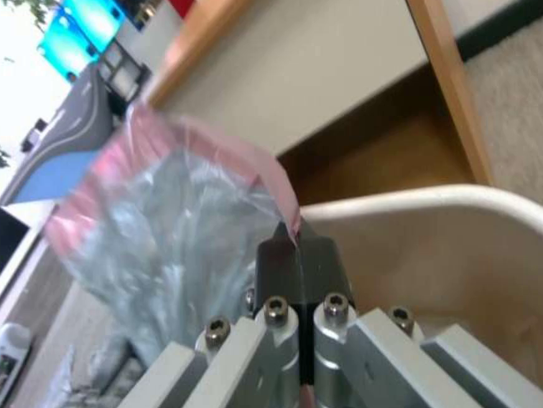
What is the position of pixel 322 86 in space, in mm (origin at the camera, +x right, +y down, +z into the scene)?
(62, -107, 370)

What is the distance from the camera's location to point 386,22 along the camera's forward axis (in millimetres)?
310

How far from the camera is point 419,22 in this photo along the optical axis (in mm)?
302

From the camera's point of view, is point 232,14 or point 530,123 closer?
point 232,14

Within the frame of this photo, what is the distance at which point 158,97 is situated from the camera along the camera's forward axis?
0.41m

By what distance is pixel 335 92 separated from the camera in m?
0.37

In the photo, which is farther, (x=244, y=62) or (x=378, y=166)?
(x=378, y=166)

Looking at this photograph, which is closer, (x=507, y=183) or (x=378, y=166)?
(x=507, y=183)

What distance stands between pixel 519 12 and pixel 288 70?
21.26 inches

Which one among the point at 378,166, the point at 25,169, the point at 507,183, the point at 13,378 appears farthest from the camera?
the point at 25,169

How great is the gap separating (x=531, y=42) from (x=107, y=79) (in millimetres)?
6206

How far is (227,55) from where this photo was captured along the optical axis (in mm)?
368

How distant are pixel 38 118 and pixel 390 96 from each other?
5.78 meters

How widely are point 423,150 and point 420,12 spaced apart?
11.62 inches

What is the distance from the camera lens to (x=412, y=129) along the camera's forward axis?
1.938ft

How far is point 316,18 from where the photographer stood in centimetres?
32.1

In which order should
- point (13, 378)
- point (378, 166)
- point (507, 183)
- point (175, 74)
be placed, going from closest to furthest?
point (175, 74) → point (507, 183) → point (378, 166) → point (13, 378)

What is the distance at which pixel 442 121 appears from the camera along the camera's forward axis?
1.808ft

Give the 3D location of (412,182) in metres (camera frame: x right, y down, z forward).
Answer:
(0.249, -0.029, 0.538)

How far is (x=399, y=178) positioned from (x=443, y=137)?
0.09 m

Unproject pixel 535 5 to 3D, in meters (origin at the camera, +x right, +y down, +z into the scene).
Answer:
(0.508, -0.285, 0.582)

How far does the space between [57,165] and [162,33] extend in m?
5.03

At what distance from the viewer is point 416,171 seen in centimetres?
54.1
